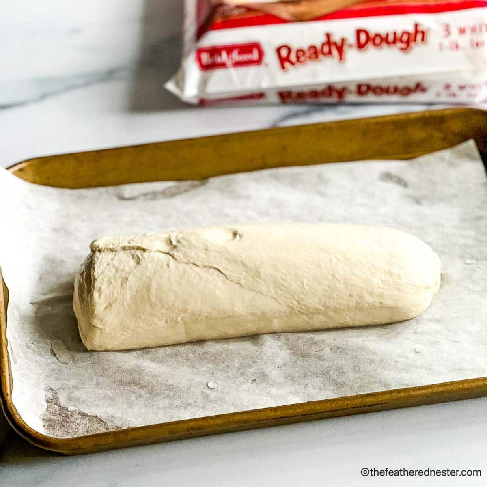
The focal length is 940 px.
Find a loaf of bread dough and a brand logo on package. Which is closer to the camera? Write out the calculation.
Loaf of bread dough: at (248, 282), depth ≈ 51.2 cm
Brand logo on package: at (229, 56), depth ≈ 64.6 cm
Depths: 51.2 < 64.6
Answer: loaf of bread dough
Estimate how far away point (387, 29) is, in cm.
64.0
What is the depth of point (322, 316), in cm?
51.1
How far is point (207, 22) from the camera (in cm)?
64.6
